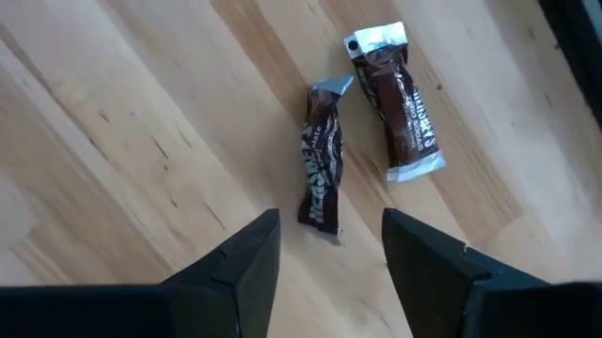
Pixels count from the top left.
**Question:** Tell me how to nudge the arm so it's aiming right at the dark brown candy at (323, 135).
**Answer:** left 0.3 centimetres and up 1.9 centimetres

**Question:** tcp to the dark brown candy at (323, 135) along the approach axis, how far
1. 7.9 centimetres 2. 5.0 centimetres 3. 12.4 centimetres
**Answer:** 2

